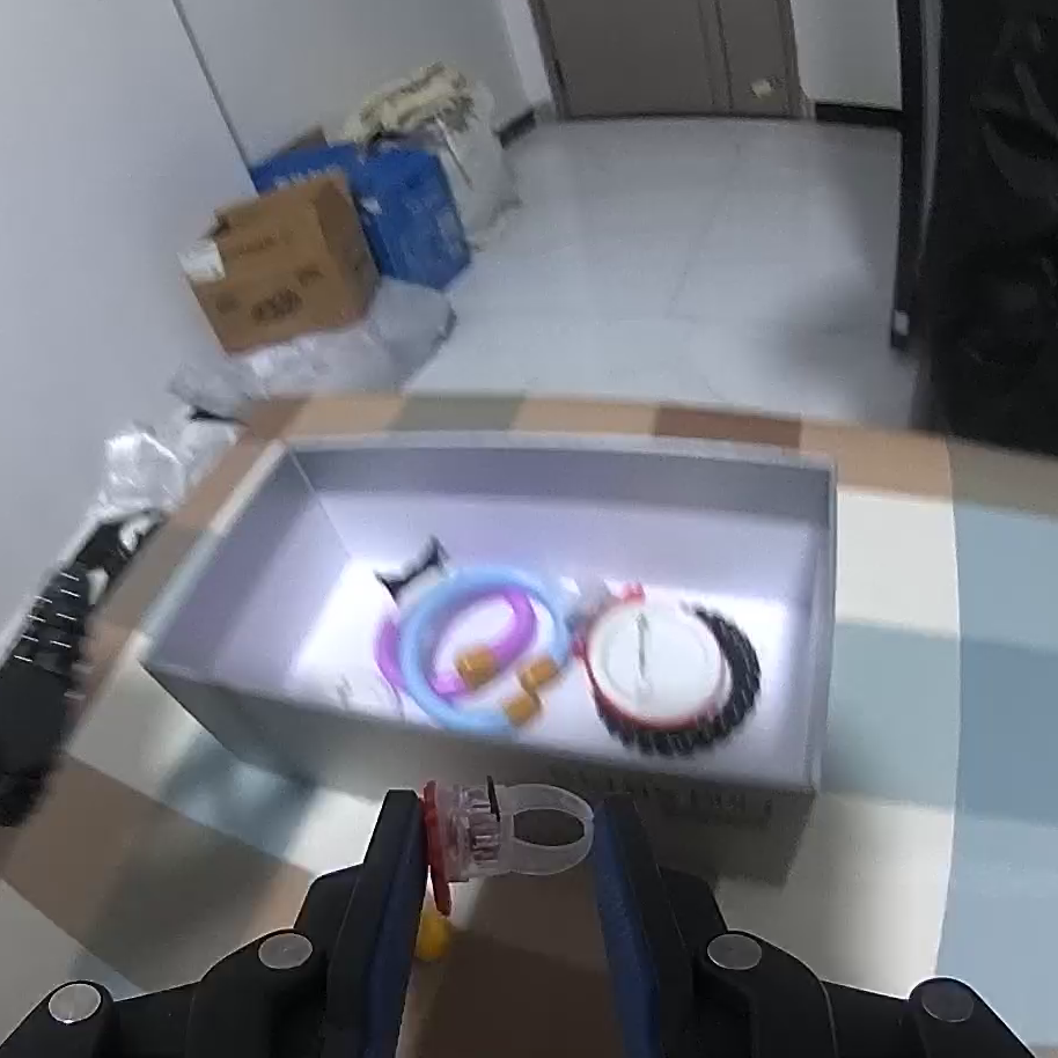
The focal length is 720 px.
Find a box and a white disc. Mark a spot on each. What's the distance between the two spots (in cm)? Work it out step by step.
Box: at (284, 262), depth ~ 96.6 cm
White disc: at (656, 665), depth ~ 21.1 cm
Difference across the image ~ 70.7 cm
Depth difference = 96.6 - 21.1 = 75.5 cm
Distance = sqrt(difference across the image**2 + depth difference**2) = sqrt(70.7**2 + 75.5**2) = 103.4 cm
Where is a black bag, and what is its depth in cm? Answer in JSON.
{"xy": [1056, 305], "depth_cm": 28.7}
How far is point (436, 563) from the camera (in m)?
0.256
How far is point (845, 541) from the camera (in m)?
0.237
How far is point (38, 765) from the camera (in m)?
0.108
